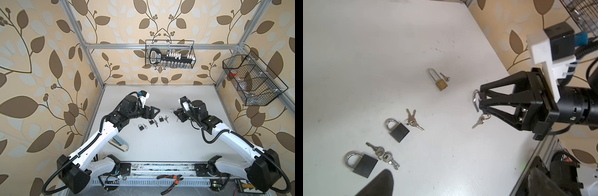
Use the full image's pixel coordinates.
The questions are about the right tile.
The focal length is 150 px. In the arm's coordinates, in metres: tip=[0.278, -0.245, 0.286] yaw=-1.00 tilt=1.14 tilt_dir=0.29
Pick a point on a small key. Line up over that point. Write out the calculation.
Small key: pixel (478, 121)
Spot straight below the gripper: (385, 194)
Error right in the image ~ 0.223 m
Error up in the image ~ 0.183 m
Image right, in the arm's axes = (cos(yaw), sin(yaw)) = (cos(-1.00), sin(-1.00)) = (0.540, -0.841)
Image up, in the arm's axes = (-sin(yaw), cos(yaw)) = (0.841, 0.540)
Move = error right * image right + error up * image up = 0.223 * (0.540, -0.841) + 0.183 * (0.841, 0.540) = (0.274, -0.089) m
Target = tip + move = (0.278, -0.245) + (0.274, -0.089) = (0.552, -0.334) m
Distance to move = sqrt(0.274**2 + (-0.089)**2) = 0.288 m
Lined up to begin with (within 0.02 m)? 0.288 >= 0.02, so no
